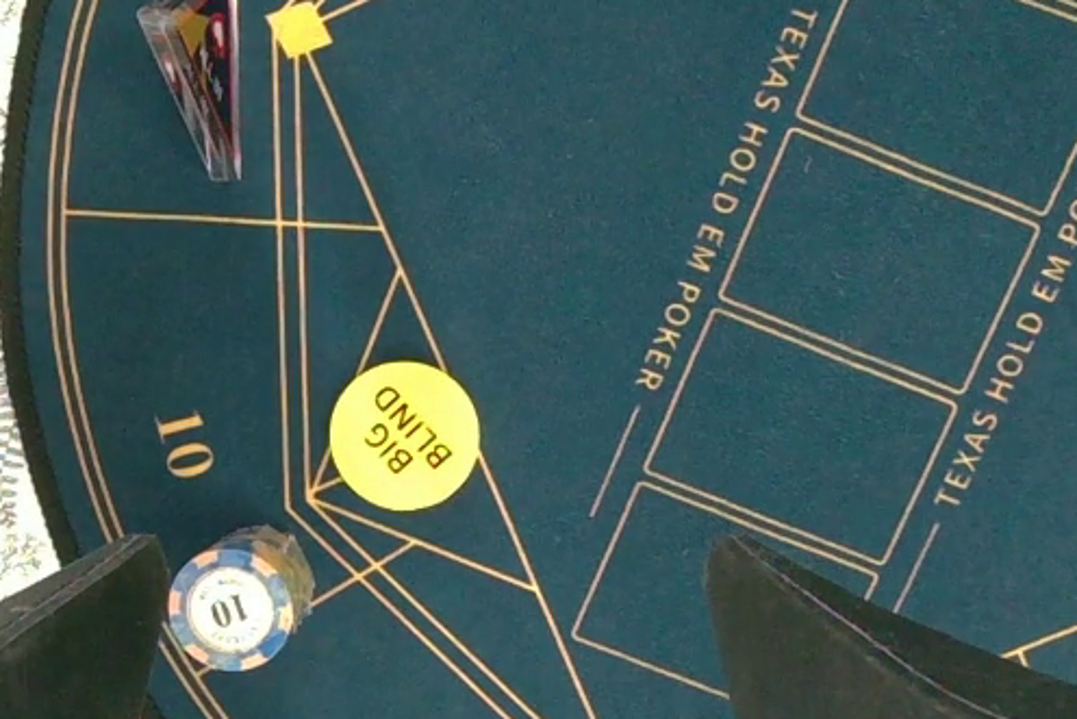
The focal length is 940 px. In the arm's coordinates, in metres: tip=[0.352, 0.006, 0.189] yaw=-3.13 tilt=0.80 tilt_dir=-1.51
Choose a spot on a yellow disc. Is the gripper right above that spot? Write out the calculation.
Yellow disc: pixel (400, 426)
Where the gripper would land: (470, 445)
Offset right in the image ≈ -0.024 m
Offset up in the image ≈ 0.006 m
Image right, in the arm's axes = (cos(yaw), sin(yaw)) = (cos(-3.13), sin(-3.13)) = (-1.000, -0.012)
Image up, in the arm's axes = (-sin(yaw), cos(yaw)) = (0.012, -1.000)
Move = offset right × image right + offset up × image up = -0.024 × (-1.000, -0.012) + 0.006 × (0.012, -1.000) = (0.024, -0.006) m
Target = tip + move = (0.352, 0.006) + (0.024, -0.006) = (0.376, 0.000) m
Length of the move = √(0.024² + (-0.006)²) = 0.025 m
Lined up (within 0.02 m)? 0.025 ≥ 0.02, so no
